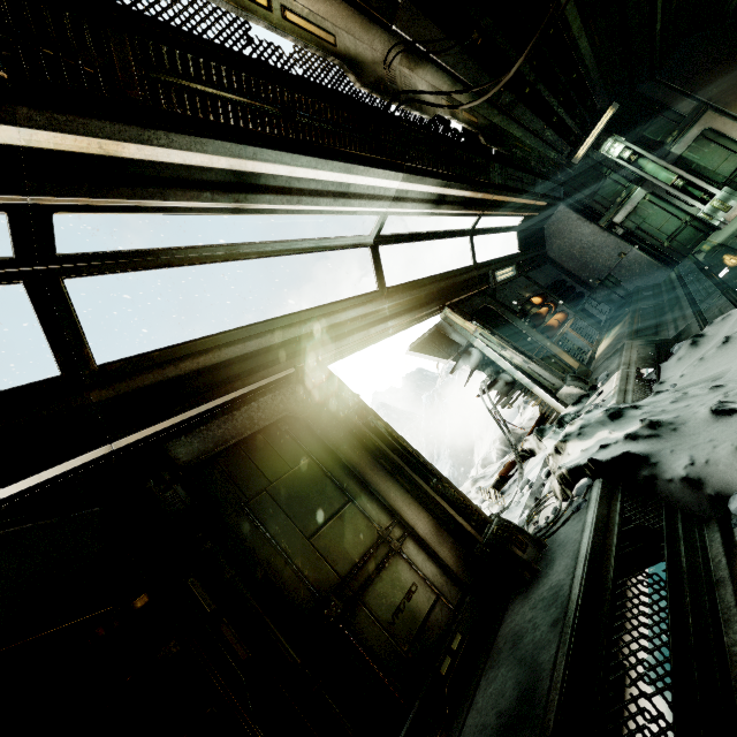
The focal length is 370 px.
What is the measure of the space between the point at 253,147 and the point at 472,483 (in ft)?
25.7

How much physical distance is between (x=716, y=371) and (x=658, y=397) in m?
0.65

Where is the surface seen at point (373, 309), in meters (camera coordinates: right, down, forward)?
(0.07, -0.80, 4.94)

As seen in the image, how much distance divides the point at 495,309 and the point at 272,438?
5.80m

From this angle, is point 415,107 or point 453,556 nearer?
point 453,556

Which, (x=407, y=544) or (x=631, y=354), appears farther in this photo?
(x=631, y=354)

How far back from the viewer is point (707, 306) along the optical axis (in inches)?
232

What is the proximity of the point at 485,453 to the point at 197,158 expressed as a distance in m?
16.0

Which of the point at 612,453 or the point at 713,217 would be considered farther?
the point at 713,217

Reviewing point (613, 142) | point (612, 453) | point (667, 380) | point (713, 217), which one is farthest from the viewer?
point (613, 142)

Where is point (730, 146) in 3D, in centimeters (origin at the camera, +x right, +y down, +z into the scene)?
(981, -601, 998)

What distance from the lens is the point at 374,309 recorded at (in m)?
4.96

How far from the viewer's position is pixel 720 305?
17.9 ft

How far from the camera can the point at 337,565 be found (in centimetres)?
267

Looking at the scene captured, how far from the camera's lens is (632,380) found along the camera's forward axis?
4992 millimetres

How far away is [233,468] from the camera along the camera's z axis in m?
2.86

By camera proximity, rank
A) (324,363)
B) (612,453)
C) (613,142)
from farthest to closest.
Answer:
1. (613,142)
2. (324,363)
3. (612,453)

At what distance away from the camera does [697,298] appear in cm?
675

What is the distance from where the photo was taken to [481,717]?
81.7 inches

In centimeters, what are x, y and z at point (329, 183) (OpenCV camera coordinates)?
(-38, -182, 362)

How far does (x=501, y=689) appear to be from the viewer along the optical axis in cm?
212

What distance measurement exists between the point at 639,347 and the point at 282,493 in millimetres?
6445

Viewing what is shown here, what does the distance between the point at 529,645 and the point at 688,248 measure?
44.2 feet
